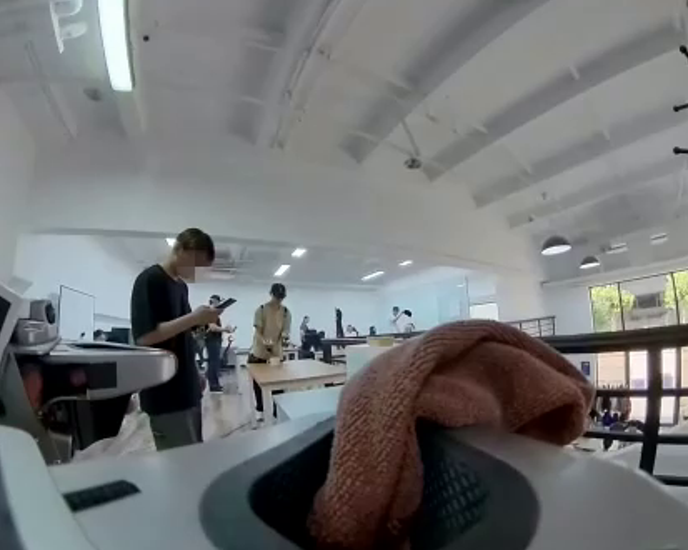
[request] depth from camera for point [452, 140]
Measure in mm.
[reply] Approximately 3415 millimeters.
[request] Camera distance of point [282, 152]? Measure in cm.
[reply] About 327.1 centimeters from the camera.
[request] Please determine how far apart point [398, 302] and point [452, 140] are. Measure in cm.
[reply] approx 404.1 centimeters
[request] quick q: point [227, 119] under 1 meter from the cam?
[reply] Nope.
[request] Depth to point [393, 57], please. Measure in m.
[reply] It's 2.151 meters away.
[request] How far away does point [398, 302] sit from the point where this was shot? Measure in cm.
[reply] Point [398, 302] sits about 633.0 centimeters away.
